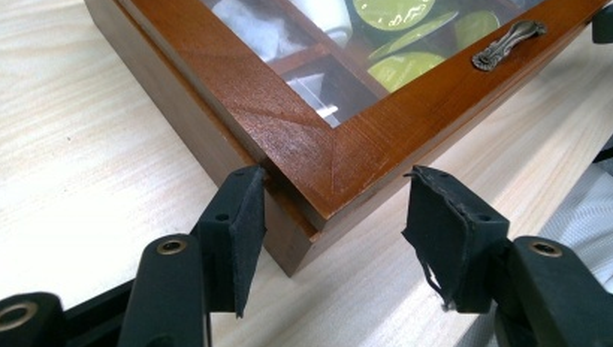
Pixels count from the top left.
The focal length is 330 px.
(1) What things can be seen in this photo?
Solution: A wooden box with a clear-topped lid and a metal handle, holding green and white items, sits on a pale wood-grain surface, with black gripper fingers in front.
(2) The box at (293, 121) and the small metal handle at (509, 41): which is further from the camera?
Solution: the small metal handle
(3) When you look at this photo, can you tell me which of the two, the spot at pixel (238, 269) or the spot at pixel (39, 71), is positioned farther away from the camera that took it?
Solution: the spot at pixel (39, 71)
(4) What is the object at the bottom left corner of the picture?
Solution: It is one of the gripper's black fingers.
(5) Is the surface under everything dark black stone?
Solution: No, it is pale with a wood grain.
(6) Can you tell how far the spot at pixel (111, 193) is from the camera (inches)?
Solution: approx. 5.8 inches
